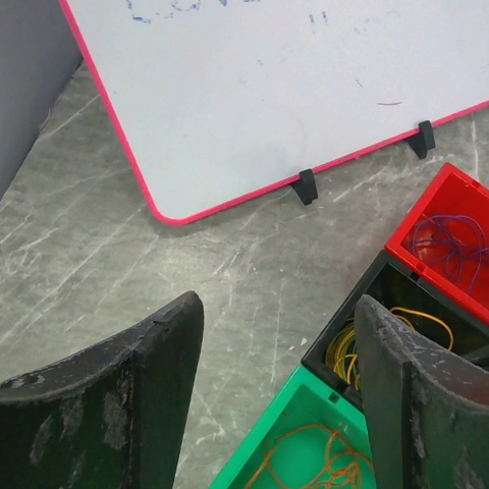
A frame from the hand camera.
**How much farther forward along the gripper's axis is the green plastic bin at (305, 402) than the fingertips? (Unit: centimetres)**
4.5 centimetres

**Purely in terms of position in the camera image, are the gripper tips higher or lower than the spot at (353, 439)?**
Higher

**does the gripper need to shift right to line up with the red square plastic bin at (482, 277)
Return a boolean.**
True

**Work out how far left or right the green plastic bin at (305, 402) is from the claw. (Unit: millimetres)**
Right: 13 millimetres

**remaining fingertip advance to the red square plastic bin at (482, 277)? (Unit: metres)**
0.189 metres

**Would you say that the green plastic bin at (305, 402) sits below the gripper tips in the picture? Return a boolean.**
True

